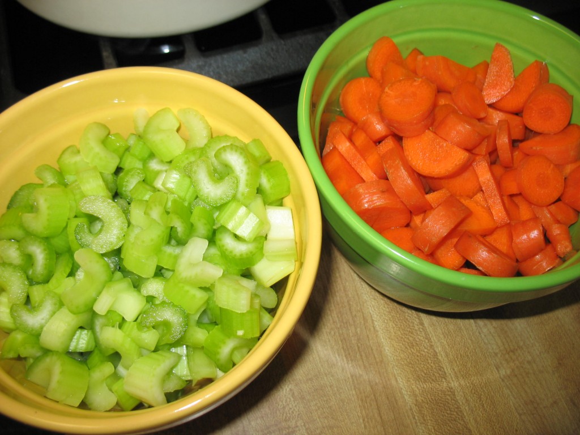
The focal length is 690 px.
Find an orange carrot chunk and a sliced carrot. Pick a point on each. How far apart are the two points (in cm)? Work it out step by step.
Orange carrot chunk: at (485, 256), depth ≈ 29.7 cm
Sliced carrot: at (403, 176), depth ≈ 30.4 cm
Gap in the image plane ≈ 4.9 cm
Depth gap = 30.4 - 29.7 = 0.7 cm
Distance = √(gap in the image plane² + depth gap²) = √(4.9² + 0.7²) = 4.9 cm
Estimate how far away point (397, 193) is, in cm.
31.0
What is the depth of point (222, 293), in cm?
27.3
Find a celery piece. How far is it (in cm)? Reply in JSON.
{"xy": [87, 281], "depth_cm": 27.4}
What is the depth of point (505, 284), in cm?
27.6
